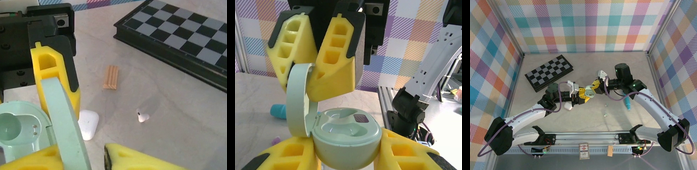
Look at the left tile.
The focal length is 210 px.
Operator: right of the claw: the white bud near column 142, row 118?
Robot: yes
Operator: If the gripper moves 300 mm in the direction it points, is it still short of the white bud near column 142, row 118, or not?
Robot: no
